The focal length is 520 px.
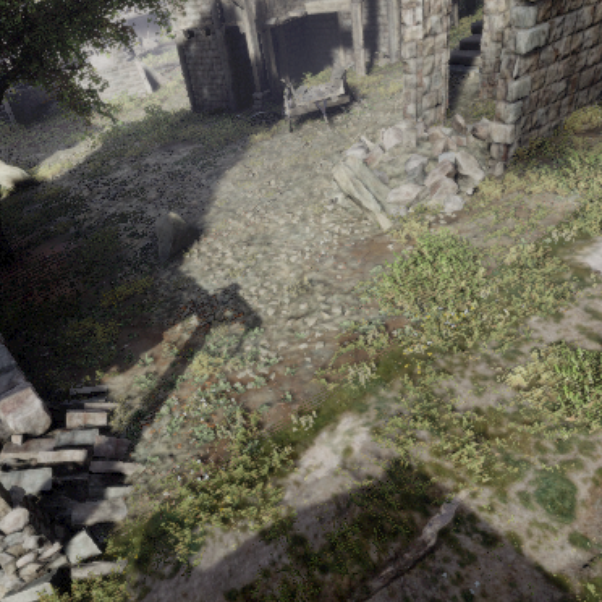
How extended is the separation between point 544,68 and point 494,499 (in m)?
9.60

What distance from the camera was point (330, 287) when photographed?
10097mm

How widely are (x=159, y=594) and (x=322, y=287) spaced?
20.3ft

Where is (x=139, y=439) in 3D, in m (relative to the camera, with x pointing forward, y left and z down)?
(7.98, 2.57, 2.22)

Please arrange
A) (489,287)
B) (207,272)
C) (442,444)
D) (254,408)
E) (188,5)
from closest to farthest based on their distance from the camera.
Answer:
(442,444) < (254,408) < (489,287) < (207,272) < (188,5)

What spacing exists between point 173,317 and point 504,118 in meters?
8.13

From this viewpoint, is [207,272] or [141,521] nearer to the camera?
[141,521]

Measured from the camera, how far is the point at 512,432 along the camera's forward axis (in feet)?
21.3

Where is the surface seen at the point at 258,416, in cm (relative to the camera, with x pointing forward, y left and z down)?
(770, 66, 178)

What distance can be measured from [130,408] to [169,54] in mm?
43319

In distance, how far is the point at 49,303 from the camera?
39.8ft

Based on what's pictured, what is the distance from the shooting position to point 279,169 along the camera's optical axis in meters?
15.7

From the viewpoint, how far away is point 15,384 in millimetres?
8287

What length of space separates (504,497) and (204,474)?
394cm

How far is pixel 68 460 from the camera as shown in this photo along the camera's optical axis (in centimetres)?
732

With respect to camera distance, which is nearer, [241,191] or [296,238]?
[296,238]

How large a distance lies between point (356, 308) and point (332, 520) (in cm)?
426

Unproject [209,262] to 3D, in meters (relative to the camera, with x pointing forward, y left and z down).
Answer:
(12.04, 2.10, -0.80)

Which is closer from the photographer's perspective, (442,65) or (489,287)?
(489,287)

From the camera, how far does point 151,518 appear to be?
6703mm

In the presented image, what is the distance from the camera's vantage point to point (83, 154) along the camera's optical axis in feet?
74.9

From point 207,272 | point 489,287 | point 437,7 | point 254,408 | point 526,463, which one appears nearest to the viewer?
point 526,463

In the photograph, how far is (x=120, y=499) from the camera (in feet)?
23.2
